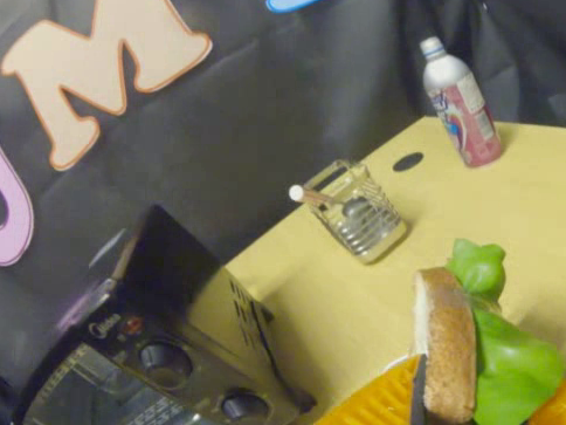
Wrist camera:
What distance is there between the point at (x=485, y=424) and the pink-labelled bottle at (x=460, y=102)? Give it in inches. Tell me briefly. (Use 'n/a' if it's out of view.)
Around 16.4 in, point to point.
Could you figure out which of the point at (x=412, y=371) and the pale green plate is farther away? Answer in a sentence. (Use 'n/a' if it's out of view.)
n/a
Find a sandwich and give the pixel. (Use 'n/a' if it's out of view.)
(x=469, y=354)
